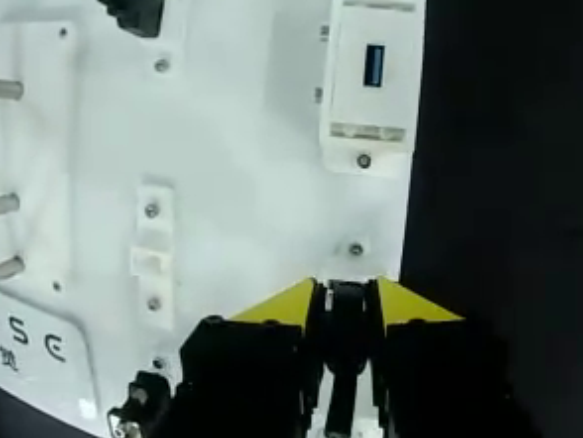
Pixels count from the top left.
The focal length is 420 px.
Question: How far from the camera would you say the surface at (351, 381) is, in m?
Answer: 0.091 metres

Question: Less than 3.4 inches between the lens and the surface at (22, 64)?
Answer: No

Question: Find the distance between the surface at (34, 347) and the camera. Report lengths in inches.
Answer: 7.4 inches

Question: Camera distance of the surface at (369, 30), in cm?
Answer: 11.3 centimetres

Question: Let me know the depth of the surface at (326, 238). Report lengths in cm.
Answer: 14.9 centimetres

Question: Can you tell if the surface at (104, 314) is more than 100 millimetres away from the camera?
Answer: Yes

